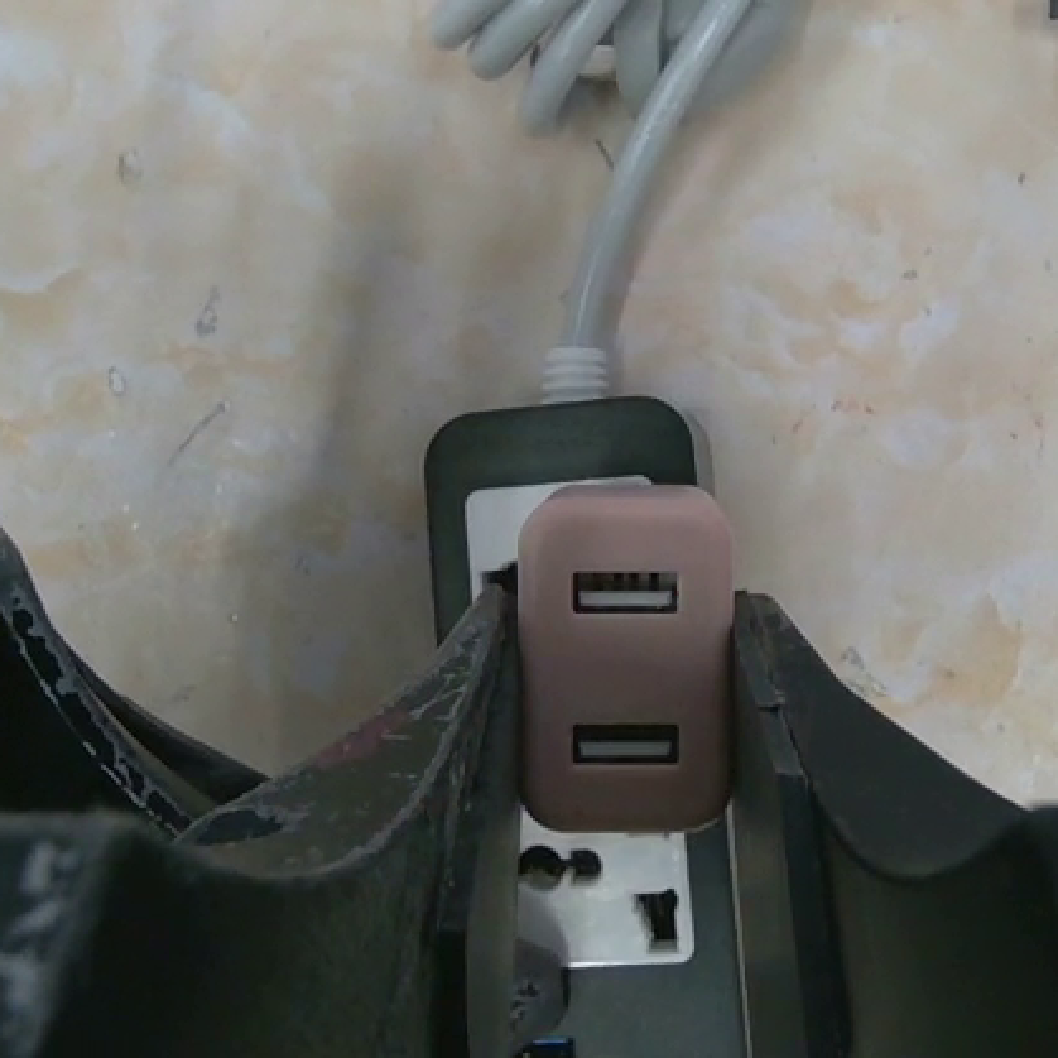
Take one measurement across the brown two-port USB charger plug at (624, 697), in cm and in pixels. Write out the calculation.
Real size ≈ 4.0 cm
Endpoints: (624, 486), (624, 832)
Apparent size = 832 - 486 = 346 px
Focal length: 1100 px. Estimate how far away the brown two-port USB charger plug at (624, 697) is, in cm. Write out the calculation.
Depth = focal length * real size / apparent size = 1100 * 4.0 / 346 = 12.7 cm
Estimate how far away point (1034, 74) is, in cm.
21.5
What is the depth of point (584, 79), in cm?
22.5
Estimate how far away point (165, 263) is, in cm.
23.4
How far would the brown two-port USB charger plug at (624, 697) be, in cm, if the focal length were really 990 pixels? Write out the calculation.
Depth = focal length * real size / apparent size = 990 * 4.0 / 346 = 11.4 cm
